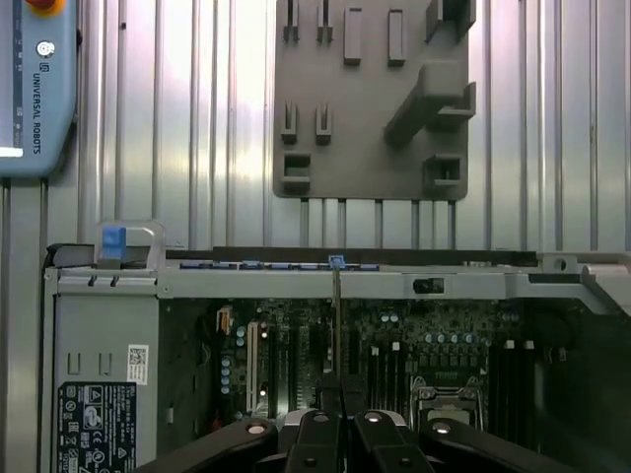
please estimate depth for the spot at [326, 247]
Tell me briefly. Looking through the camera, the spot at [326, 247] is about 41.8cm away.
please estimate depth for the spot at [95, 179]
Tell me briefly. Looking through the camera, the spot at [95, 179] is about 41.4cm away.
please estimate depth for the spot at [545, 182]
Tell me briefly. Looking through the camera, the spot at [545, 182] is about 42.5cm away.
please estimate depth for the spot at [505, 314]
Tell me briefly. Looking through the camera, the spot at [505, 314] is about 39.5cm away.
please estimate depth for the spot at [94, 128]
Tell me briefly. Looking through the camera, the spot at [94, 128] is about 41.6cm away.
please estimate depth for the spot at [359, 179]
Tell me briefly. Looking through the camera, the spot at [359, 179] is about 41.5cm away.
